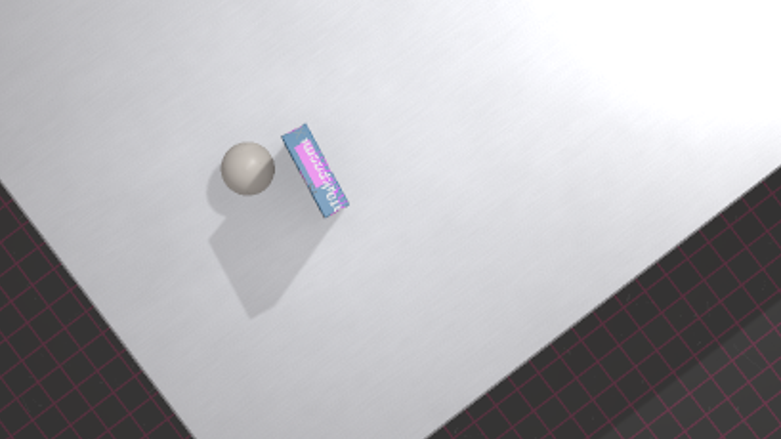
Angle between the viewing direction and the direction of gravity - 3°
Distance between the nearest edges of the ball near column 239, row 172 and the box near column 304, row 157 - 0.5 in
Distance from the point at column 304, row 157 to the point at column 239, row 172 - 3.7 in
